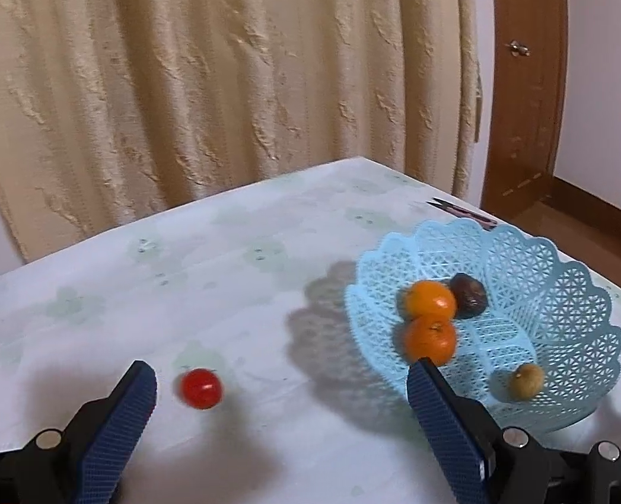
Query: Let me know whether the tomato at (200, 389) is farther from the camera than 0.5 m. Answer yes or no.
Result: no
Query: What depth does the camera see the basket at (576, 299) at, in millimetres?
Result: about 244 mm
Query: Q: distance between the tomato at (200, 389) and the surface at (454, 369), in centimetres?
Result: about 18.1 cm
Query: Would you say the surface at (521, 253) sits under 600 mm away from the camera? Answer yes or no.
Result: yes
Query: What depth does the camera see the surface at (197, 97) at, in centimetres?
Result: about 64.2 cm
